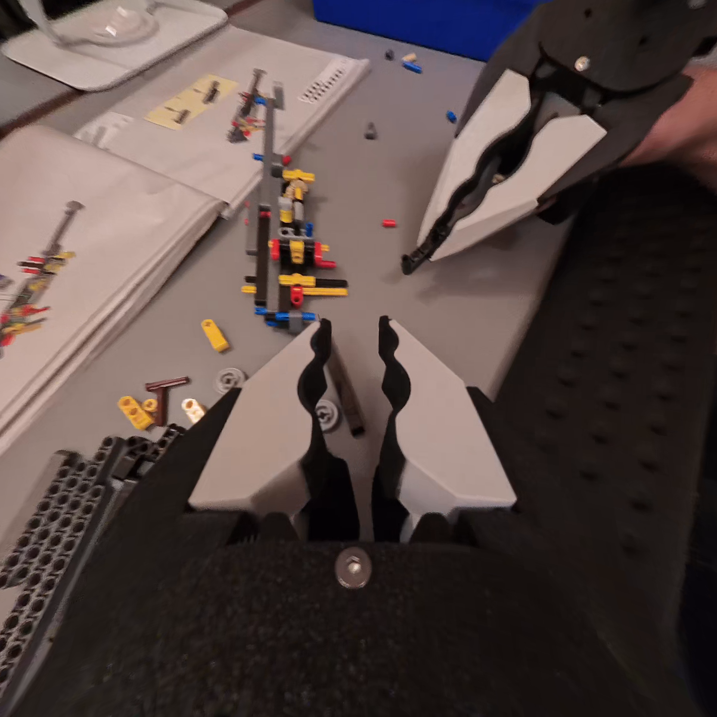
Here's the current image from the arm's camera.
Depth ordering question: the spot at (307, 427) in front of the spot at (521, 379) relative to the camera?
yes
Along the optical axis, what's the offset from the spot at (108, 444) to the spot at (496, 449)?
approx. -9.5 centimeters
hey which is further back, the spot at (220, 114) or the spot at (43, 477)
the spot at (220, 114)
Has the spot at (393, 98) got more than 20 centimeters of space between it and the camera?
yes
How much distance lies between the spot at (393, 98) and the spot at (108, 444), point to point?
approx. 40.8 centimeters
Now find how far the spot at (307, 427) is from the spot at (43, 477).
approx. 17.9 centimeters
